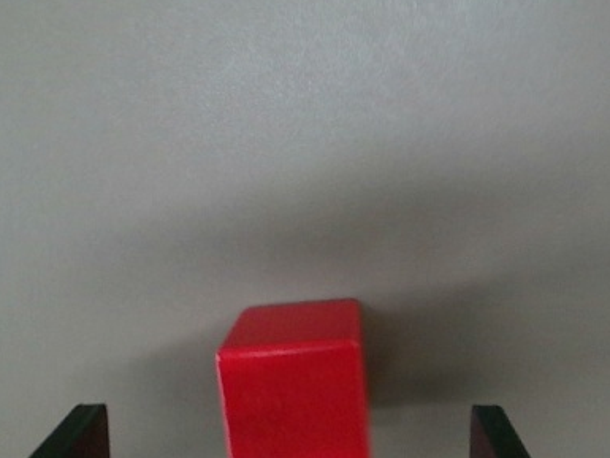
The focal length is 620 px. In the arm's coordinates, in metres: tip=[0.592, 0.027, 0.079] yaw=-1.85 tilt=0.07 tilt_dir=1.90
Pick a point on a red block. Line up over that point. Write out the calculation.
Red block: at (290, 358)
Going straight down, the gripper lands at: (306, 357)
Gap right in the image ≈ -0.005 m
Gap up in the image ≈ 0.000 m
Image right, in the arm's axes = (cos(yaw), sin(yaw)) = (cos(-1.85), sin(-1.85)) = (-0.276, -0.961)
Image up, in the arm's axes = (-sin(yaw), cos(yaw)) = (0.961, -0.276)
Move = gap right * image right + gap up * image up = -0.005 * (-0.276, -0.961) + 0.000 * (0.961, -0.276) = (0.001, 0.005) m
Goal = tip + move = (0.592, 0.027) + (0.001, 0.005) = (0.593, 0.032) m
Length of the move = sqrt(0.001^2 + 0.005^2) = 0.005 m
Lined up before moving (within 0.02 m)? 0.005 < 0.02, so yes
